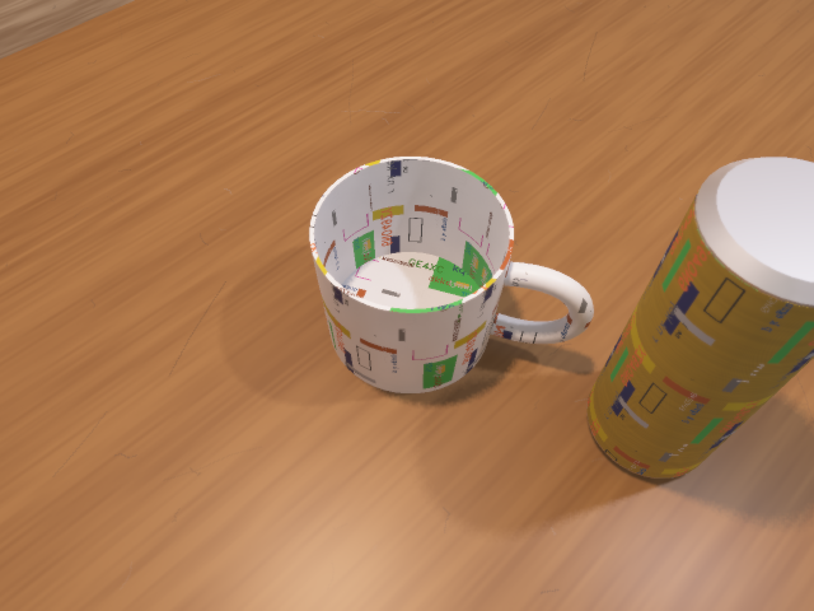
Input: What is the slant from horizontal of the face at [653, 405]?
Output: 90 deg
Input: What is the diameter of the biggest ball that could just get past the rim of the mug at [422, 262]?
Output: 7.7 cm
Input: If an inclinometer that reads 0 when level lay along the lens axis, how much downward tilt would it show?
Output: 56 deg
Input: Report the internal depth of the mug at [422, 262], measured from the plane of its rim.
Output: 6.1 cm
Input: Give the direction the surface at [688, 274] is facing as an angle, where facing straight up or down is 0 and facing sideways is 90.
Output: 90 deg
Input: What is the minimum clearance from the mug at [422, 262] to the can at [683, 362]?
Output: 1.3 cm
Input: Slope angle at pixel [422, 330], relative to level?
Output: 89 deg
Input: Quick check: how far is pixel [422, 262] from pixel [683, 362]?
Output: 15.0 cm
